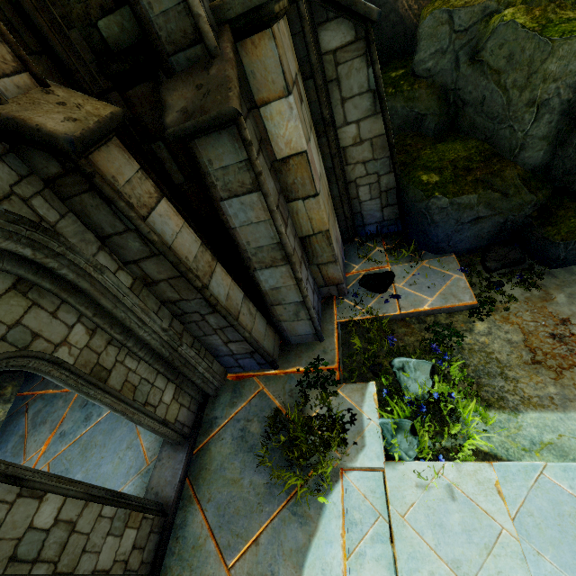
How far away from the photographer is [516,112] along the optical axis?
436cm

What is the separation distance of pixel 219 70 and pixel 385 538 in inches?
197

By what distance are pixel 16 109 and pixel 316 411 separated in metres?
4.47

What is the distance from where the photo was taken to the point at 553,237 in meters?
4.32

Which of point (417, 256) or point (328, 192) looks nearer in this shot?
point (328, 192)

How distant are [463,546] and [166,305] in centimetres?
416

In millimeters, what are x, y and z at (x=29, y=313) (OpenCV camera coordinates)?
(-2362, 234, 2629)

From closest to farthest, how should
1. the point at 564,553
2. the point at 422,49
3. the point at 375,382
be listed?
the point at 564,553, the point at 375,382, the point at 422,49

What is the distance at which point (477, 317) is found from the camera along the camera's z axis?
4.55m

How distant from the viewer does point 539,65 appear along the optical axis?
3.97m

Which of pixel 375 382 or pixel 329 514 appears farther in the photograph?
pixel 375 382

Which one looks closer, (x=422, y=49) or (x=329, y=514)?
(x=329, y=514)

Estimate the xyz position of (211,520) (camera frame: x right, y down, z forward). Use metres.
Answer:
(-0.96, 2.94, 3.64)

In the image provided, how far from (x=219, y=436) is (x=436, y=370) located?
3342 millimetres

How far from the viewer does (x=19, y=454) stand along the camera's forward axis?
5.39m

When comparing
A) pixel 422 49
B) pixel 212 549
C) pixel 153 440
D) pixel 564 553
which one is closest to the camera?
pixel 564 553

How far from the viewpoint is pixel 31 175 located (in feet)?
8.39

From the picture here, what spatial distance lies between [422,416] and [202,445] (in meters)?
3.20

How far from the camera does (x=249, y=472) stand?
3.88 meters

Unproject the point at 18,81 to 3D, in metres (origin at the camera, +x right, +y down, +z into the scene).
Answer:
(-2.23, -1.71, 2.38)

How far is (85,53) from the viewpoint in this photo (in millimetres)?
3021

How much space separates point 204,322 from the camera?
160 inches

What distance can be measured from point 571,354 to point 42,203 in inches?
248
